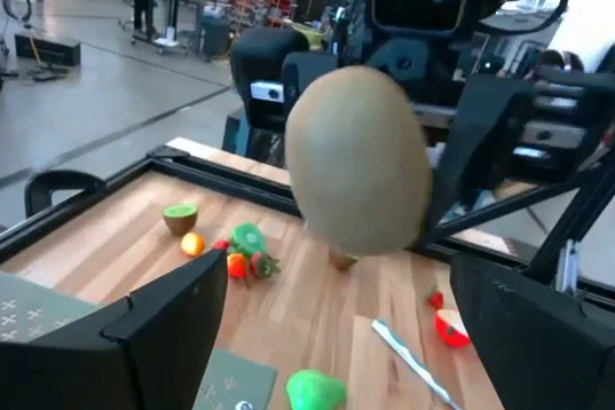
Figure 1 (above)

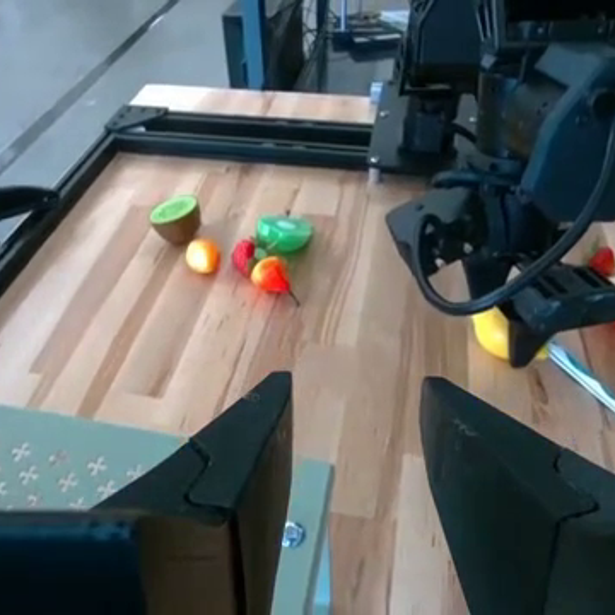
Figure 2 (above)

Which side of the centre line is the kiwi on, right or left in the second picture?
Left.
